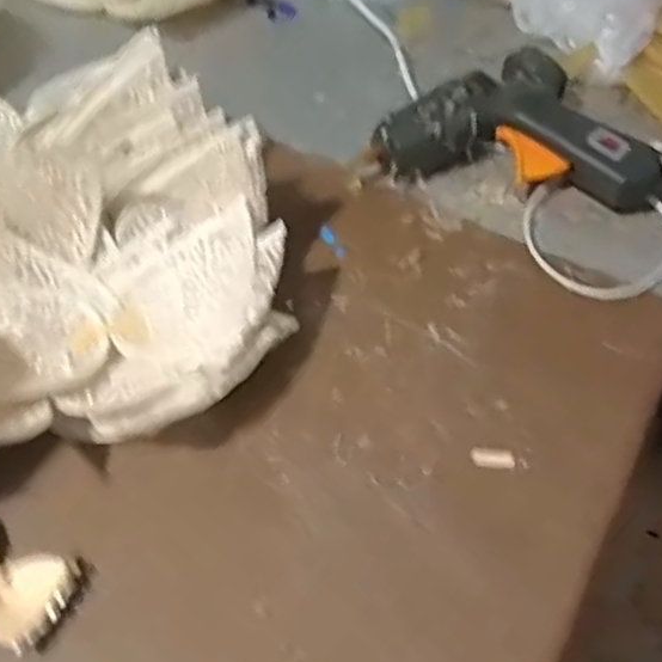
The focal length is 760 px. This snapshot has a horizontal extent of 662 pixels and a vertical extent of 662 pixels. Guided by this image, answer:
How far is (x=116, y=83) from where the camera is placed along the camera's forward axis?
509mm

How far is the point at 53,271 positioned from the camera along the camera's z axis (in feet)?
1.586

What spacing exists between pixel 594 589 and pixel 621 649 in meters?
0.087

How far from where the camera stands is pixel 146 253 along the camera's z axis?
505 millimetres

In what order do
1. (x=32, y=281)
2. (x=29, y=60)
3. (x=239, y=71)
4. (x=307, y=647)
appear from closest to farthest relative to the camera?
(x=307, y=647) → (x=32, y=281) → (x=239, y=71) → (x=29, y=60)

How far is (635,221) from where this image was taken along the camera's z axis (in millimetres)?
566

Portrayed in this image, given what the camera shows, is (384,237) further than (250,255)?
Yes

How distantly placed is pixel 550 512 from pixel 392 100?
386 mm

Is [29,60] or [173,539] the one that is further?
[29,60]

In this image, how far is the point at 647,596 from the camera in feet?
3.633

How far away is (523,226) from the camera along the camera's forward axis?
22.04 inches

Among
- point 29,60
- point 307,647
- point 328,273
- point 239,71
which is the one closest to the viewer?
point 307,647

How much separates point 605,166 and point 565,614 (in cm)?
31.4

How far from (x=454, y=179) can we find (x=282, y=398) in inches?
9.28

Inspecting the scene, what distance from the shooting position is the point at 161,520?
43.0 centimetres

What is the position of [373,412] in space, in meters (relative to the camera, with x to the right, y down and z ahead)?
(0.026, 0.051, 0.472)

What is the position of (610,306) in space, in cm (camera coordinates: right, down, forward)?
(18.6, -1.6, 51.4)

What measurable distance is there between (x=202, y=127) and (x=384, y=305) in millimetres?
166

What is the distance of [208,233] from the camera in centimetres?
49.8

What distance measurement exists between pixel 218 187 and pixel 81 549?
24.3 centimetres

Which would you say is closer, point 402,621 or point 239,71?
point 402,621

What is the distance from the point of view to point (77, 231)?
492 millimetres

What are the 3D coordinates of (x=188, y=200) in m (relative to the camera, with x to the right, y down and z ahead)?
(-0.095, -0.087, 0.507)
